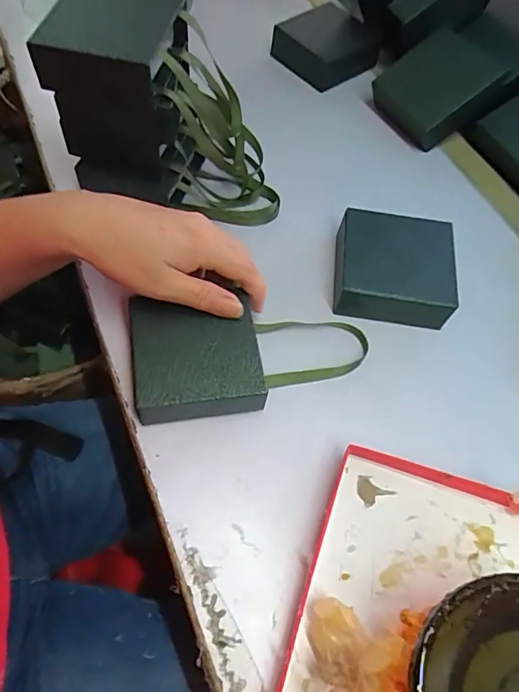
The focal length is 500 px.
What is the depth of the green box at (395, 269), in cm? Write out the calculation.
Opposite edges: (334, 269), (456, 269)
True size: about 10.2 cm
Size in the image = 456 - 334 = 122 px
Depth = focal length * true size / size in the image = 500 * 10.2 / 122 = 41.8 cm
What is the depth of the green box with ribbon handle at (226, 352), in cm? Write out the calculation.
Opposite edges: (131, 369), (366, 339)
True size: about 17.7 cm
Size in the image = sqrt((366 - 131)^2 + (369 - 339)^2) = 237 px
Depth = focal length * true size / size in the image = 500 * 17.7 / 237 = 37.3 cm
